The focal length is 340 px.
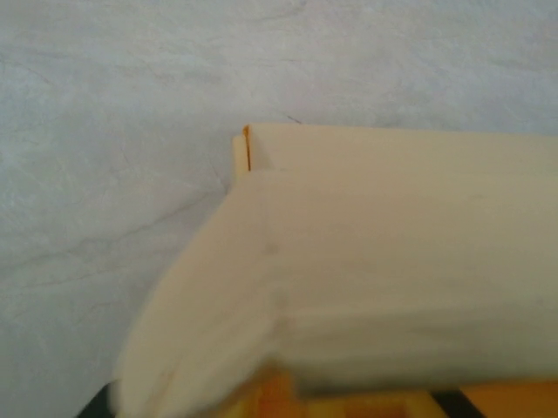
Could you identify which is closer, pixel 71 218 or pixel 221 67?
pixel 71 218

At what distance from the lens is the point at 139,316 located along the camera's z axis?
143 millimetres

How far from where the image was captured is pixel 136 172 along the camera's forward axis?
0.179 metres

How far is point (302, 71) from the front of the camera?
23.7 centimetres

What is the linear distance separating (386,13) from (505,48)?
4.01 inches

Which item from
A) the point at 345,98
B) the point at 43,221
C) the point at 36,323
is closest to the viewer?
the point at 36,323

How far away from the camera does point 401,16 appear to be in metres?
0.288

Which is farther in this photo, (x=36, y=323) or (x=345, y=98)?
(x=345, y=98)

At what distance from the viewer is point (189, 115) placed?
0.669ft

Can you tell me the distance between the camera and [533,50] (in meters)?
0.284

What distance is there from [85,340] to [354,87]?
0.700ft

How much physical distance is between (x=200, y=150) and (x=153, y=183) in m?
0.032

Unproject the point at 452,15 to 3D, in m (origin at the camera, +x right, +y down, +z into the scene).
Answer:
(0.158, -0.173, 0.300)

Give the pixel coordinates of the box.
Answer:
[375,252]

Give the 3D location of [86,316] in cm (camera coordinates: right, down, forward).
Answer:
(-7.8, 4.4, 14.1)

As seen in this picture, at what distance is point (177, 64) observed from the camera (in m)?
0.226

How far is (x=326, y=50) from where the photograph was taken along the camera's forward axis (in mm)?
252

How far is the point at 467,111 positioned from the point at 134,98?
0.220m
